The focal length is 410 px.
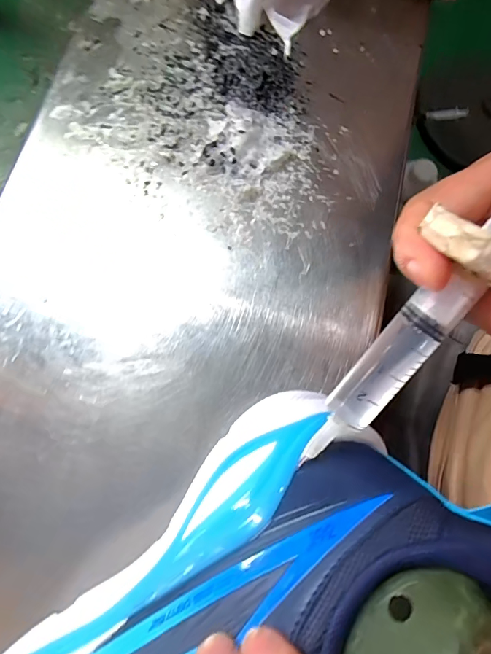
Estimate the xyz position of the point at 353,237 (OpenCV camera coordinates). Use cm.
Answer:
(7.2, -6.0, 26.1)

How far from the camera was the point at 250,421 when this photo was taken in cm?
18.5

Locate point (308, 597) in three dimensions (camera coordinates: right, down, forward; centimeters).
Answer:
(2.0, 7.9, 13.0)

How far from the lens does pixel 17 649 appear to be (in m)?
0.164

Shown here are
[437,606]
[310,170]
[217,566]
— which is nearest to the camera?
[437,606]

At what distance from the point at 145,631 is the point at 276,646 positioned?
5.2 cm

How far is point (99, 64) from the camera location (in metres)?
0.260

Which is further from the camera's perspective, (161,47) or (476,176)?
(161,47)

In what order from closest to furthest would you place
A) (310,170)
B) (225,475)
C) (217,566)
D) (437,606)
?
(437,606)
(217,566)
(225,475)
(310,170)

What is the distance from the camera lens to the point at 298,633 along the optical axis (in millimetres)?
125

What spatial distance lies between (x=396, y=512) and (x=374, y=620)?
0.030 m

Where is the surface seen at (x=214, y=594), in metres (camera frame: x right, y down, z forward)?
(-0.009, 0.085, 0.143)

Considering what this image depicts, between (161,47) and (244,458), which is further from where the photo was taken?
(161,47)

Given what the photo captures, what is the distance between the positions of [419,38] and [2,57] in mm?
301

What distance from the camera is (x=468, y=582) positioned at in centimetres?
12.3

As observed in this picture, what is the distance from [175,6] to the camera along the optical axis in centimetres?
26.9

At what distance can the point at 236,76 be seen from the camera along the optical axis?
254mm

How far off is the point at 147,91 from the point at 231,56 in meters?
0.061

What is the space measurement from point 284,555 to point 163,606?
0.150 ft

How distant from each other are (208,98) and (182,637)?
0.898 ft

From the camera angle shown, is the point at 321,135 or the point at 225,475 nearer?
the point at 225,475

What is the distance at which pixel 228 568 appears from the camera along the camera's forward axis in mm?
145

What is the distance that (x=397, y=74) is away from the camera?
26.9 centimetres
